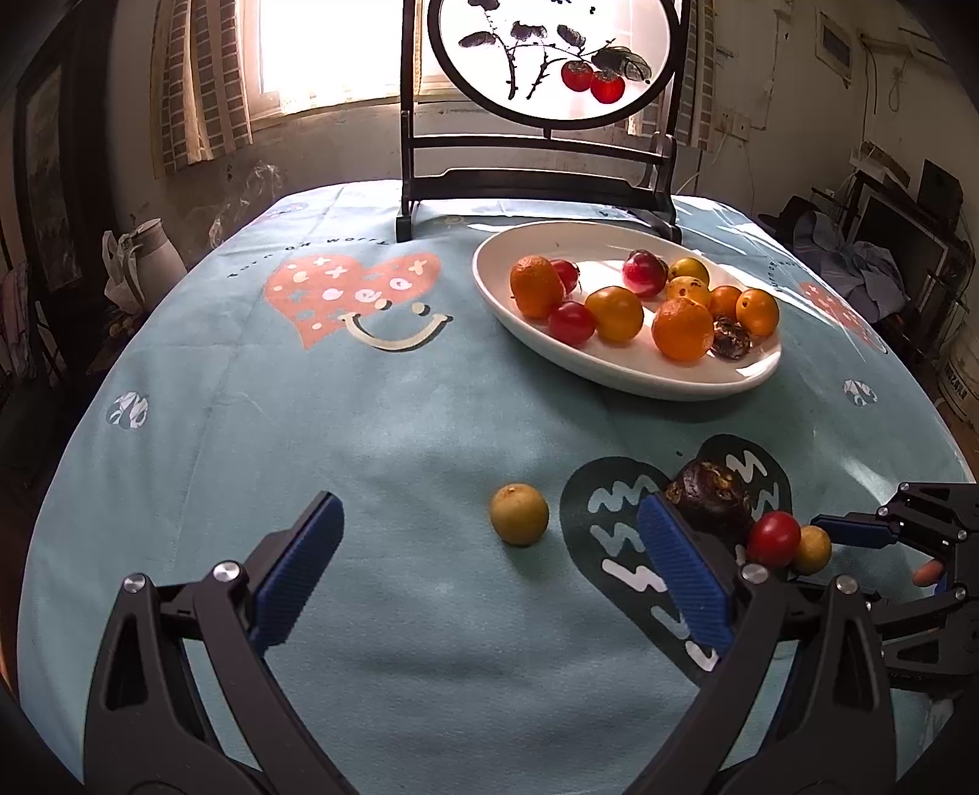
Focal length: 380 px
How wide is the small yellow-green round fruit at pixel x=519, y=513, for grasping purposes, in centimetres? 2.5 centimetres
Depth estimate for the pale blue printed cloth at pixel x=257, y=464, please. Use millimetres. 168 millimetres
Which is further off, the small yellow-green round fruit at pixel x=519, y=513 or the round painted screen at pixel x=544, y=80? the round painted screen
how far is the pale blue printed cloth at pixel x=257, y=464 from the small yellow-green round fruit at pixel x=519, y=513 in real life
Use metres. 0.137 metres
